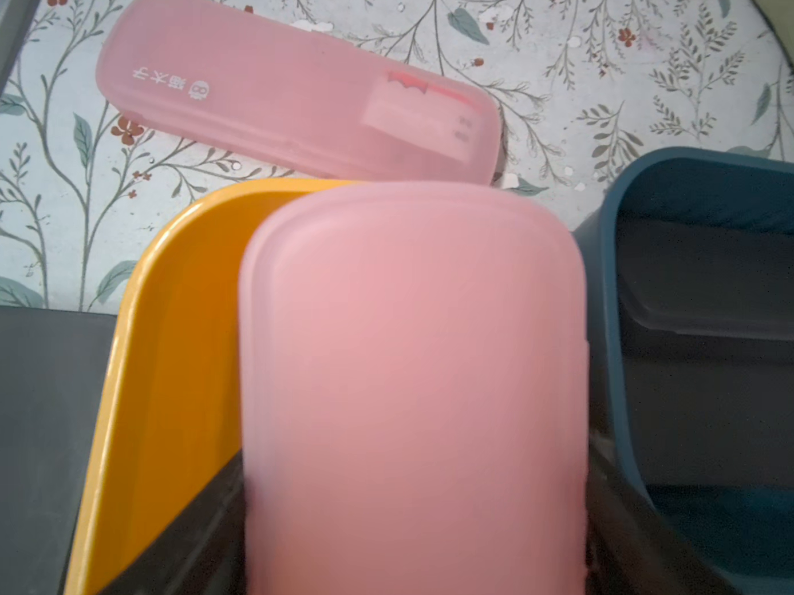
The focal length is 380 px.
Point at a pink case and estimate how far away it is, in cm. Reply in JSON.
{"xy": [255, 86], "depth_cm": 21.2}
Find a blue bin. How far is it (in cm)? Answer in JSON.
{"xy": [739, 527], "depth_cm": 17.4}
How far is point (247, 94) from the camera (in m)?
0.21
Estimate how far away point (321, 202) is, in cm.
9.5
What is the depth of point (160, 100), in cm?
20.0
